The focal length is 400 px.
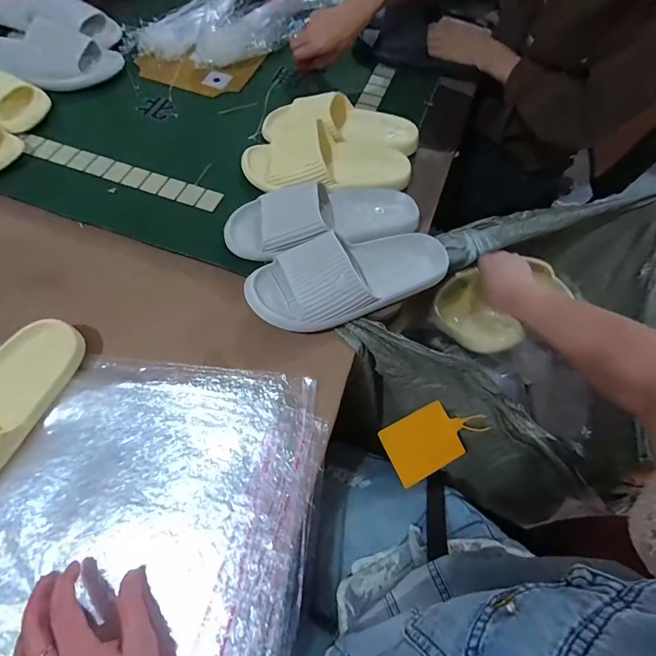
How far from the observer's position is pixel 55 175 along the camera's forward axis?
0.585 metres

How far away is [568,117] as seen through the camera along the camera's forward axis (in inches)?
28.10

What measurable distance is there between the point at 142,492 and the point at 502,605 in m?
0.344

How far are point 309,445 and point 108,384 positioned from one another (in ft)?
0.795

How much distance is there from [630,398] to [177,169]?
0.658 meters

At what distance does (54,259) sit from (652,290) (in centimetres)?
88.2

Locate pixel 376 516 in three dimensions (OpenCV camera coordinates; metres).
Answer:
(0.064, 0.248, 0.519)

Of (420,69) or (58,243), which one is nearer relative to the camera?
(58,243)

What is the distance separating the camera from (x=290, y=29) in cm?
77.7

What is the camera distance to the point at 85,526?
392 millimetres

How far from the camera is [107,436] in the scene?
1.407ft

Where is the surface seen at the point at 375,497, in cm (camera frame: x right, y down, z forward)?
(6.5, 23.1, 54.1)

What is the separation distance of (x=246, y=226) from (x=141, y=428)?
0.279 m

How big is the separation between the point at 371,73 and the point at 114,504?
0.799 metres

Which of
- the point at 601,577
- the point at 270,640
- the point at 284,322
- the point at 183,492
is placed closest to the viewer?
the point at 601,577

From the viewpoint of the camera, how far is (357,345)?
50.9cm

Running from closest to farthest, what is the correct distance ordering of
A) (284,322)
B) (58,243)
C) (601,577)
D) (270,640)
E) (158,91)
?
(601,577) < (270,640) < (284,322) < (58,243) < (158,91)

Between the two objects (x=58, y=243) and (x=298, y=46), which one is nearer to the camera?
(x=58, y=243)

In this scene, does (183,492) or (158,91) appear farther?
(158,91)

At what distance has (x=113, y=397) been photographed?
0.449 metres

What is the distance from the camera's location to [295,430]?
0.443 m

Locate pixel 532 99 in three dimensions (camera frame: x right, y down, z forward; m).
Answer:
(0.378, -0.422, 0.729)

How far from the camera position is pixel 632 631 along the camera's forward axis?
18.2 cm
